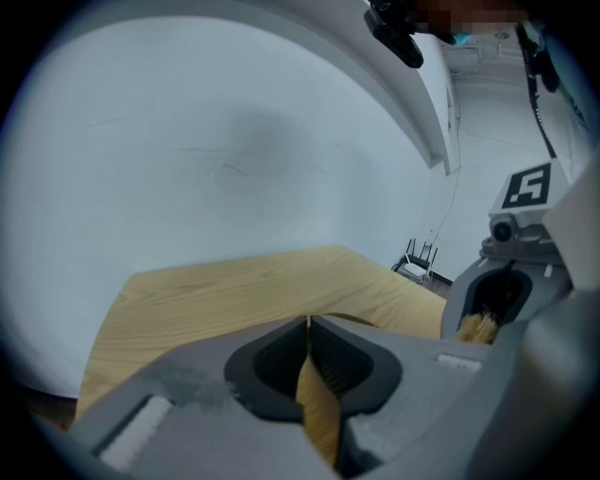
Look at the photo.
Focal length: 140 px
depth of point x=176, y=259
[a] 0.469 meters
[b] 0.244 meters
b
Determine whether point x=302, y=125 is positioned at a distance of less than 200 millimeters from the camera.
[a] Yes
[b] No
b
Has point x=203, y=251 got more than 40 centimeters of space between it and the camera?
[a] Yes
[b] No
b
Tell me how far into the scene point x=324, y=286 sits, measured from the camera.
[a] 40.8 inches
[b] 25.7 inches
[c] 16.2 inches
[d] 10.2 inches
d
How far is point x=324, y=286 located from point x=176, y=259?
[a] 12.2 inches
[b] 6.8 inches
a
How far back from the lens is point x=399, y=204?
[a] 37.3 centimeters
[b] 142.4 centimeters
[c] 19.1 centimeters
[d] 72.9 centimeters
d
